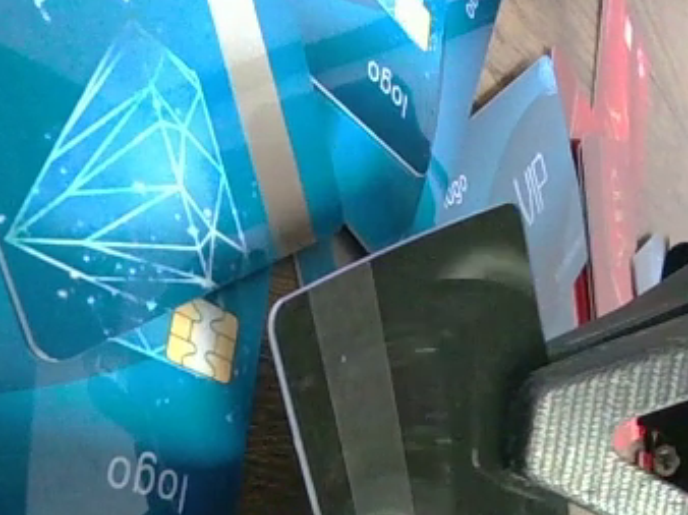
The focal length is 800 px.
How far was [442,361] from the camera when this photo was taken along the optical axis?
11.1 cm

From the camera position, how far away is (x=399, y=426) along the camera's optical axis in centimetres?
10.6

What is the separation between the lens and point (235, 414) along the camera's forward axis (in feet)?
0.309

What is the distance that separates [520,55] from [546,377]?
0.328 feet

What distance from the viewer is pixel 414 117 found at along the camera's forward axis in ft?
0.449

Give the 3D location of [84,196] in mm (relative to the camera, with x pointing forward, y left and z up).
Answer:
(78, 25, 6)

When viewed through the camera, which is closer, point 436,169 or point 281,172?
point 281,172

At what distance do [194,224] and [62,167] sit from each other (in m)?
0.018

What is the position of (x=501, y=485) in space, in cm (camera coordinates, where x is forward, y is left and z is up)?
(11.8, -2.4, -3.4)

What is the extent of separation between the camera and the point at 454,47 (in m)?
0.154

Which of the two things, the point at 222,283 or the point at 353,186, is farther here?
the point at 353,186

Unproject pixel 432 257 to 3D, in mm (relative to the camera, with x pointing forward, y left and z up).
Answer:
(110, -12, 0)

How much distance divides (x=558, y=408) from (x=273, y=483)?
4.4 cm

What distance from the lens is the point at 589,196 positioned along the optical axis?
0.217 meters

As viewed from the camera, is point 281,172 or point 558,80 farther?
point 558,80

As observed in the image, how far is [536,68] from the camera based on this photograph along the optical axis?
194 mm

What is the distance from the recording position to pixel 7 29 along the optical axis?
0.073 metres

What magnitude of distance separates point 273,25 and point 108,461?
6.0 cm

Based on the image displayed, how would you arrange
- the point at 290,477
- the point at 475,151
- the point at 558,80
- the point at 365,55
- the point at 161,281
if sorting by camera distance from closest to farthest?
the point at 161,281
the point at 290,477
the point at 365,55
the point at 475,151
the point at 558,80

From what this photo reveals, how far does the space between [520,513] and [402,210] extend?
0.168 ft

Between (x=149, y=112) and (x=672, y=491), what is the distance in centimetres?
9.6

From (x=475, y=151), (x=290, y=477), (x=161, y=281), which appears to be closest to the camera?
(x=161, y=281)

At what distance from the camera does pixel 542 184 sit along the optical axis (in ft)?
0.624
